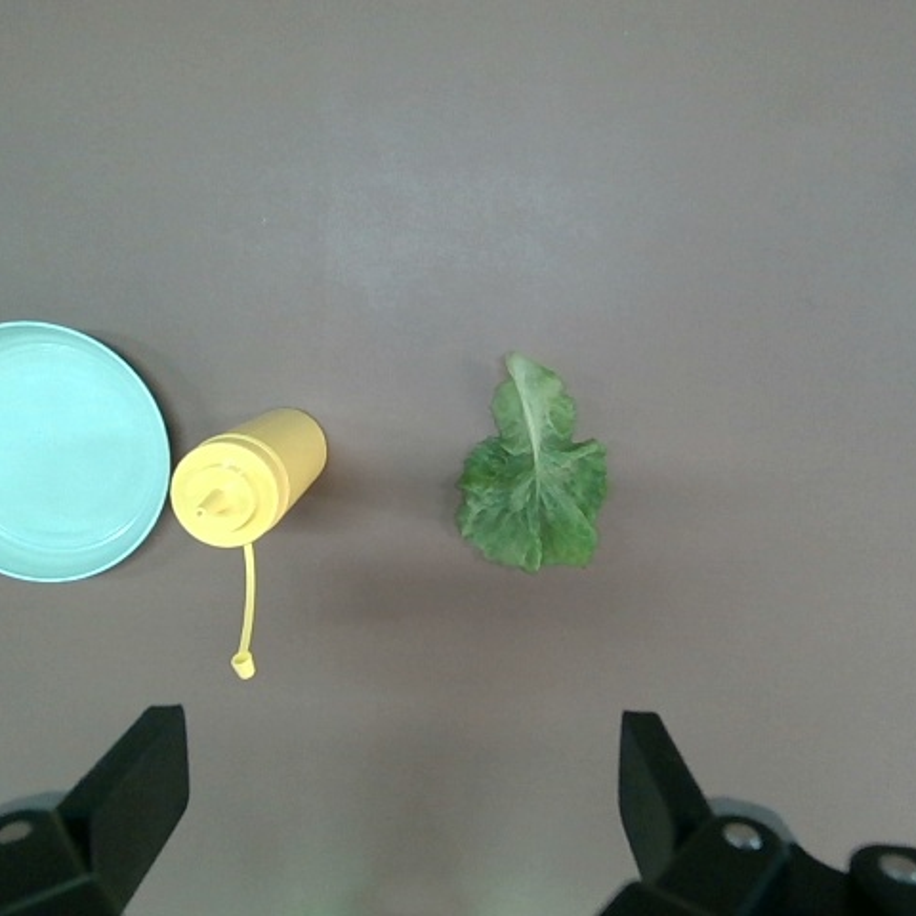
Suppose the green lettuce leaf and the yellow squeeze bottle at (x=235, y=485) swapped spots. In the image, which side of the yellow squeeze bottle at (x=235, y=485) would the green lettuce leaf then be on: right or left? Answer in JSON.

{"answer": "left"}

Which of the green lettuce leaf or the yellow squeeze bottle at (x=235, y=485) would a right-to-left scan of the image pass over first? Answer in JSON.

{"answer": "the green lettuce leaf"}

